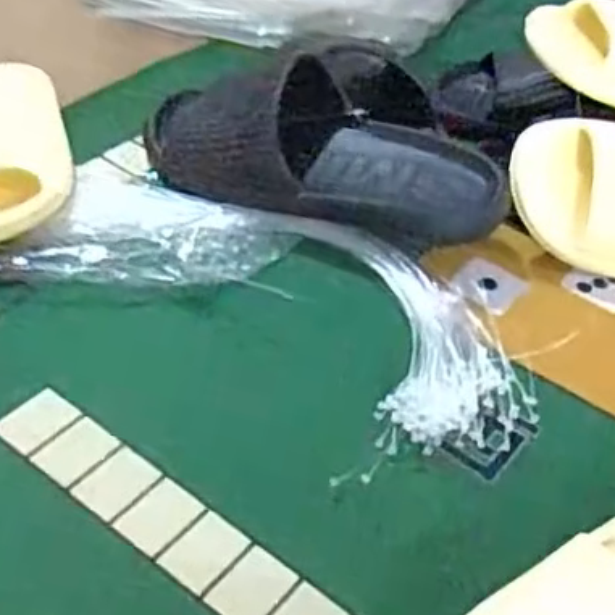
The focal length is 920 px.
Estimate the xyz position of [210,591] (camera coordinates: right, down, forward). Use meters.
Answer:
(-0.046, 0.135, 0.445)

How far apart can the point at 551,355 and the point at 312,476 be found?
6.98 inches

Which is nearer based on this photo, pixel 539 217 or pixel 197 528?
pixel 197 528

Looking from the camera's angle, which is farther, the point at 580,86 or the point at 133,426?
the point at 580,86

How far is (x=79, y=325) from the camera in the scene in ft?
1.83

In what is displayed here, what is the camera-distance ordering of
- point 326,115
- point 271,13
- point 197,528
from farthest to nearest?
point 271,13 → point 326,115 → point 197,528

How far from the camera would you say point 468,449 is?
51.4 cm

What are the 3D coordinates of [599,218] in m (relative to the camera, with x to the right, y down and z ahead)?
(0.196, -0.059, 0.609)

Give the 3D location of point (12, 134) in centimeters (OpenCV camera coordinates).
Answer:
(-19.3, -11.3, 61.4)

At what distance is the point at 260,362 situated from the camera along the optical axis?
1.784ft

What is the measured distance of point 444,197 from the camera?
0.62m

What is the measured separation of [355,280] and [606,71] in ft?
0.76

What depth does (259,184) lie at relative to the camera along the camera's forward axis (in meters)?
0.64

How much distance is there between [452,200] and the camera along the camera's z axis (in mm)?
622

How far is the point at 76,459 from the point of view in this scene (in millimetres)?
494

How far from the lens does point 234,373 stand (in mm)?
539

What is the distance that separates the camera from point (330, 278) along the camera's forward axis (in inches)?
23.52

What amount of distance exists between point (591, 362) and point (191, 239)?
26.4 cm

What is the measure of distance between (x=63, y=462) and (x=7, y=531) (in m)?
0.05

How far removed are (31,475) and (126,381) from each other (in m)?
0.08

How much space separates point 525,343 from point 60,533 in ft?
0.96

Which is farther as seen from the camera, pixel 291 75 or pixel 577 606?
pixel 291 75

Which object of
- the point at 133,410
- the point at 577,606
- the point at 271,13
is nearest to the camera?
the point at 577,606
